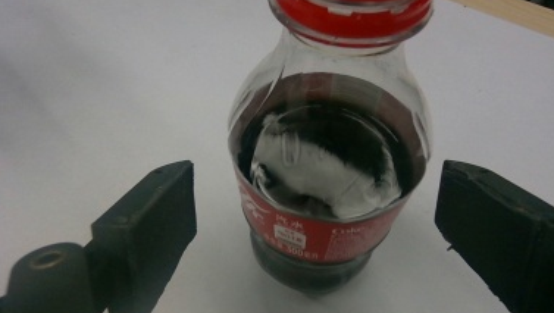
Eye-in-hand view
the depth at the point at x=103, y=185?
21.7cm
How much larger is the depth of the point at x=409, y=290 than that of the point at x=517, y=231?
10.2cm
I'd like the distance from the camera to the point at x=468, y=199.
8.2cm
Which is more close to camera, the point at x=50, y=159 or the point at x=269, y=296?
the point at x=269, y=296
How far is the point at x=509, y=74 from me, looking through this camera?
27.0cm
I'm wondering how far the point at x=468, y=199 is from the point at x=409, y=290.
10.9cm
